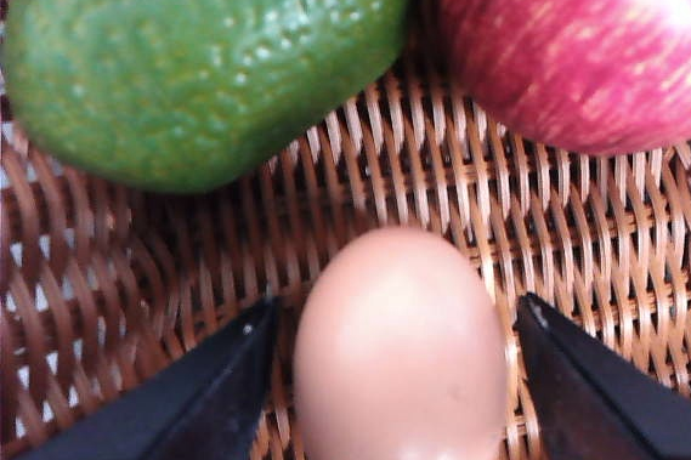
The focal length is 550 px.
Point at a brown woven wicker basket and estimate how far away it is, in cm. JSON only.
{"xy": [651, 246], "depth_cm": 14.7}
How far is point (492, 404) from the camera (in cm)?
10.5
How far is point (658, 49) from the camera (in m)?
0.078
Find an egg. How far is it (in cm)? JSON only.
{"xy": [401, 367], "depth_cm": 10.0}
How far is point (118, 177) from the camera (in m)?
0.094
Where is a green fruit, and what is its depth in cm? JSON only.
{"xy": [190, 24], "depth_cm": 8.1}
